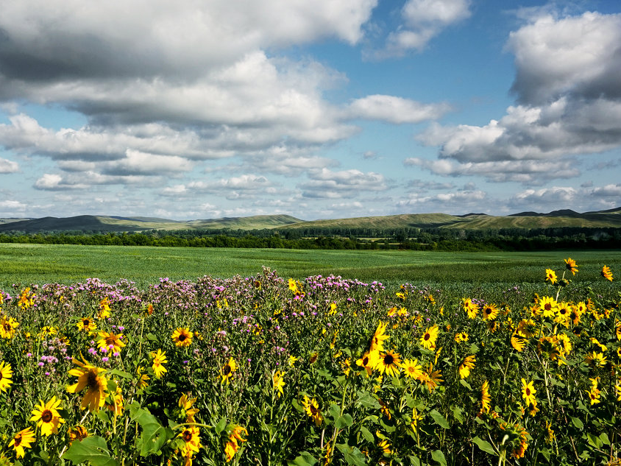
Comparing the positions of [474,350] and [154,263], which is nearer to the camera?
[474,350]

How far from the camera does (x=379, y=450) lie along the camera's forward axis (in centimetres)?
296

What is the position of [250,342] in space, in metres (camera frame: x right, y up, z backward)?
(-0.78, -1.40, -5.38)

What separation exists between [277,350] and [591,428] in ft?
8.49

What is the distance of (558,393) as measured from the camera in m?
4.05

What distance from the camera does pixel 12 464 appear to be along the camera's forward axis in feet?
6.37

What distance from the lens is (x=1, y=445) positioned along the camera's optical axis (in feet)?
7.65

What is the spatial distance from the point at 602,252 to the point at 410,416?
292 feet

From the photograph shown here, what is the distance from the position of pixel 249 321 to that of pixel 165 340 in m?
1.17

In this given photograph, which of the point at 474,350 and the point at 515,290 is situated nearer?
the point at 474,350

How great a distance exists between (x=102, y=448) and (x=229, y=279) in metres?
7.92

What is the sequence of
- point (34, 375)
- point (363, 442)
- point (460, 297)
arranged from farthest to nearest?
point (460, 297) → point (34, 375) → point (363, 442)

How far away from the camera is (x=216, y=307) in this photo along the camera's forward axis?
7.21 metres

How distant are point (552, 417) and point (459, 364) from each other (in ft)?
2.45

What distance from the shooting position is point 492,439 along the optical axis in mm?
3103

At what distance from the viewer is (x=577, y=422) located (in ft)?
9.71

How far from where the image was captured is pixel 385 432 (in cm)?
316

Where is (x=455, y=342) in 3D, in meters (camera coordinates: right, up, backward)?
(1.84, -1.42, -5.70)

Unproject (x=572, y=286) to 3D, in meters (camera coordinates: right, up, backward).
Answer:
(8.94, -1.87, -15.68)

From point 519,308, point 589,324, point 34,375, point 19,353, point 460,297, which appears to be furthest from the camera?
point 460,297

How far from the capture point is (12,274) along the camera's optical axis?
2374cm

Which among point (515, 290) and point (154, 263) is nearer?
point (515, 290)

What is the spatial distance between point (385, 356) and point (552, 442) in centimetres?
138
